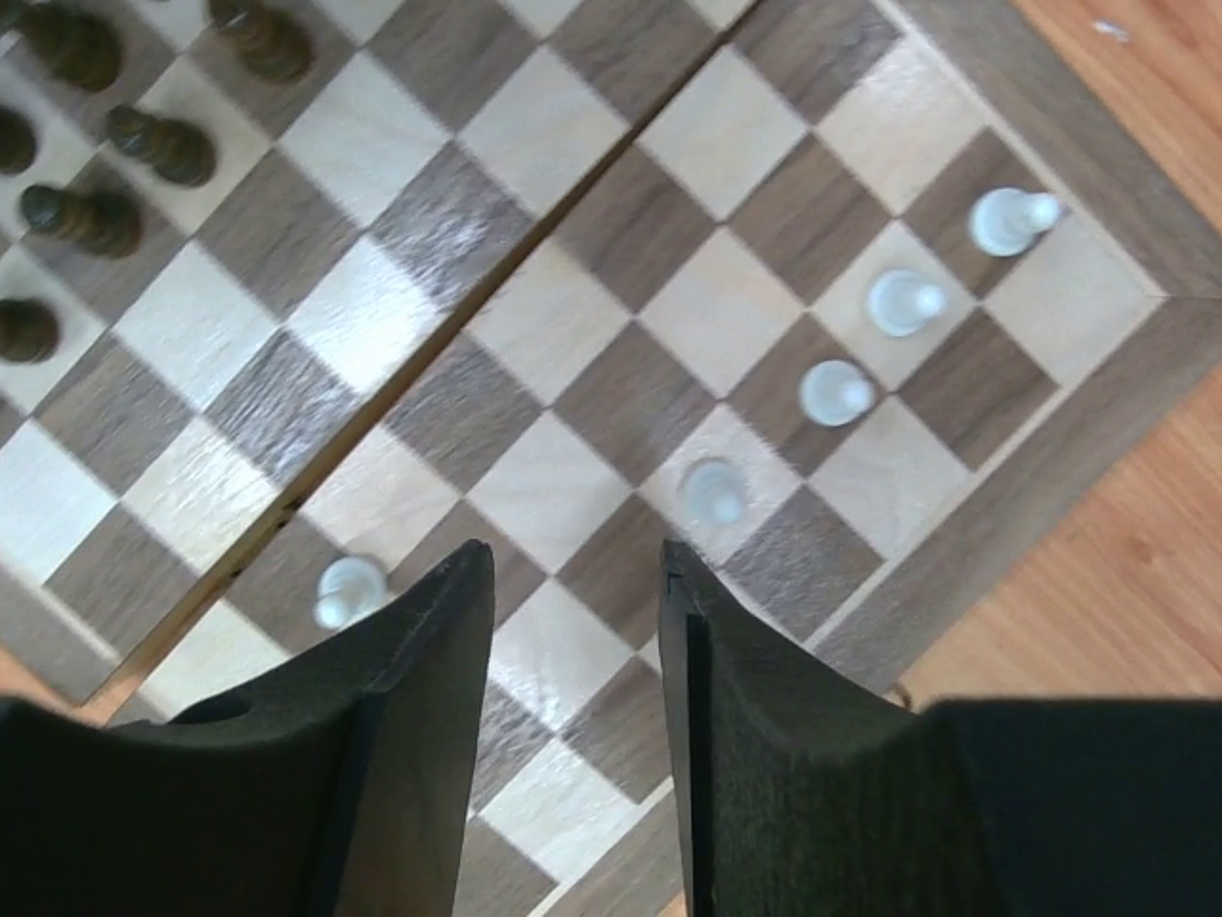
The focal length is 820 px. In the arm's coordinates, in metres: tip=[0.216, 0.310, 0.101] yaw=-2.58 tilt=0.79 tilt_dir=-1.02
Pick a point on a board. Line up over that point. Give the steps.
Board: pixel (869, 109)
Where the gripper would land: (580, 514)
Gap right in the picture ≈ 0.068 m
Gap up in the picture ≈ 0.098 m
Picture right, in the arm's axes = (cos(yaw), sin(yaw)) = (cos(-2.58), sin(-2.58)) = (-0.846, -0.533)
Picture up, in the arm's axes = (-sin(yaw), cos(yaw)) = (0.533, -0.846)
Move = gap right × picture right + gap up × picture up = 0.068 × (-0.846, -0.533) + 0.098 × (0.533, -0.846) = (-0.005, -0.119) m
Target = tip + move = (0.216, 0.310) + (-0.005, -0.119) = (0.211, 0.191) m
Length of the move = √((-0.005)² + (-0.119)²) = 0.119 m
Lined up before moving (within 0.02 m)? 0.119 ≥ 0.02, so no
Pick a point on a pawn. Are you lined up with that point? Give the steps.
Pawn: pixel (94, 218)
Where the gripper would land: (580, 514)
Gap right in the picture ≈ -0.108 m
Gap up in the picture ≈ 0.069 m
Picture right, in the arm's axes = (cos(yaw), sin(yaw)) = (cos(-2.58), sin(-2.58)) = (-0.846, -0.533)
Picture up, in the arm's axes = (-sin(yaw), cos(yaw)) = (0.533, -0.846)
Move = gap right × picture right + gap up × picture up = -0.108 × (-0.846, -0.533) + 0.069 × (0.533, -0.846) = (0.128, -0.001) m
Target = tip + move = (0.216, 0.310) + (0.128, -0.001) = (0.344, 0.309) m
Length of the move = √(0.128² + (-0.001)²) = 0.128 m
Lined up (within 0.02 m)? 0.128 ≥ 0.02, so no
